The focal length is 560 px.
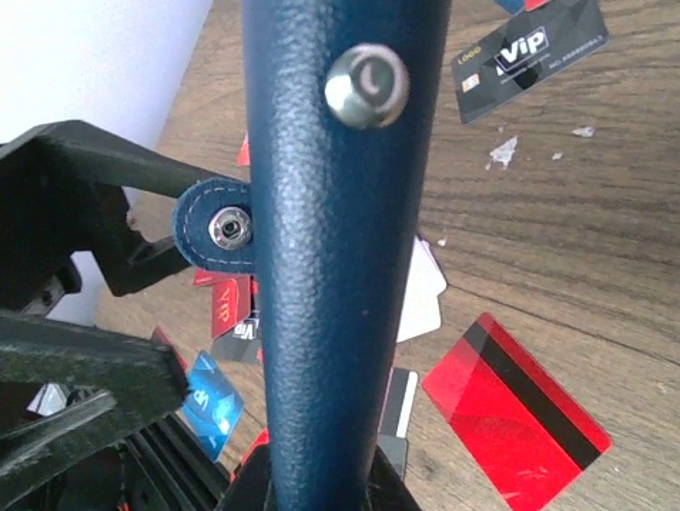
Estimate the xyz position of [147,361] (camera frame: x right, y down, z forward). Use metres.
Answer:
(-0.039, 0.022, 0.110)

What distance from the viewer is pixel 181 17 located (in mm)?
732

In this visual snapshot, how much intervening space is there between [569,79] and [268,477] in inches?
11.00

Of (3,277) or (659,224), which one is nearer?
(3,277)

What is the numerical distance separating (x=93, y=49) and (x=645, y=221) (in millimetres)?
654

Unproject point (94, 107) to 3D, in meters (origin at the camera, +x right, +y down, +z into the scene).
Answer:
(-0.309, -0.186, 0.687)

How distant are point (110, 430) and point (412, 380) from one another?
0.680 ft

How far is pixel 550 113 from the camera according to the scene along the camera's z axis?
296mm

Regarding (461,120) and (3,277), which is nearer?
(3,277)

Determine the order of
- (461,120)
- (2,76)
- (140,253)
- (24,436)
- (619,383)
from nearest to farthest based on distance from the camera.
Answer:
(24,436) < (140,253) < (619,383) < (461,120) < (2,76)

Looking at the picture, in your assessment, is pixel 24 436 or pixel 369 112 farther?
pixel 24 436

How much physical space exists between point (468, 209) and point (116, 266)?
19.4 centimetres

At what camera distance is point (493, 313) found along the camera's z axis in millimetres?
283

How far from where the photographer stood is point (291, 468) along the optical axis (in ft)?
0.213

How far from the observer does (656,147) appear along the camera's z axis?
0.252 m

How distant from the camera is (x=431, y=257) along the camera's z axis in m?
0.321

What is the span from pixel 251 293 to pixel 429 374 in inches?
7.23

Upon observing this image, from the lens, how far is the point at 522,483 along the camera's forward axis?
246 millimetres

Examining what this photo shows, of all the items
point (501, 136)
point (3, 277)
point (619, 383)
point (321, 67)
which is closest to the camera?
point (321, 67)

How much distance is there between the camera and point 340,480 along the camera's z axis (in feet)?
0.214

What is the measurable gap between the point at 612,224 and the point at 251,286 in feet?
0.876

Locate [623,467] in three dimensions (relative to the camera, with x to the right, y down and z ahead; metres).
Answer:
(0.112, 0.083, 0.221)

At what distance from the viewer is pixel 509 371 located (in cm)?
26.7
